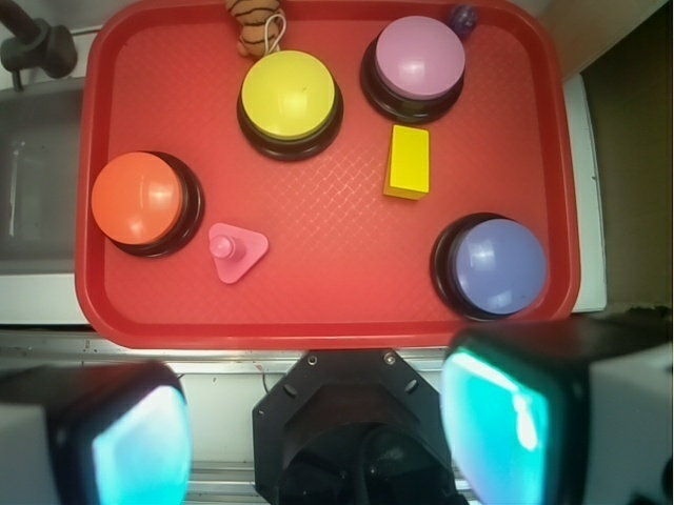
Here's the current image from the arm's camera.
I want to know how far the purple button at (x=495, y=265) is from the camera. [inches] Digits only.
9.9
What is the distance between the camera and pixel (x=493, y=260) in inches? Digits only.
9.9
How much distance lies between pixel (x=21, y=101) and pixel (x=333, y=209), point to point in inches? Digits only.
12.2
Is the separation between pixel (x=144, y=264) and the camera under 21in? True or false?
true
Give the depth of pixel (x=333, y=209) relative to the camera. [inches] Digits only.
11.4
